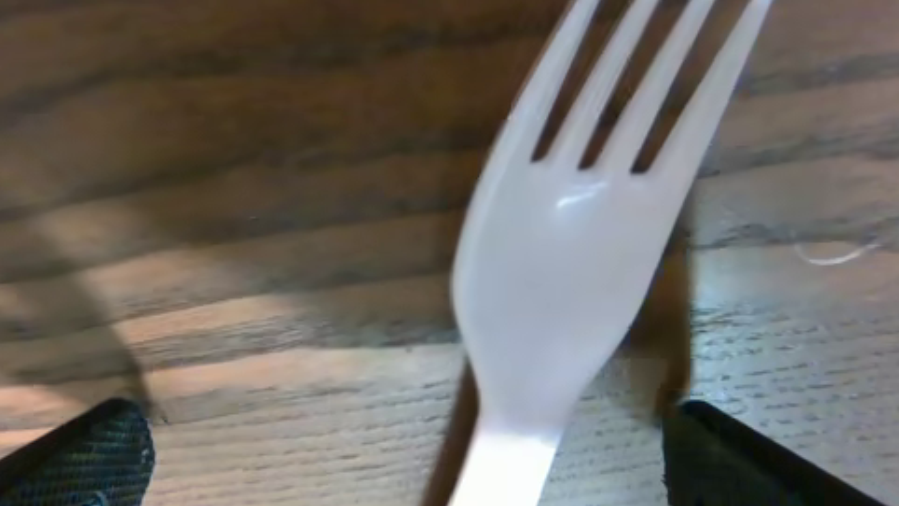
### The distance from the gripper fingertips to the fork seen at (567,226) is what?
43 mm

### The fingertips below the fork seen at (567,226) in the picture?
yes

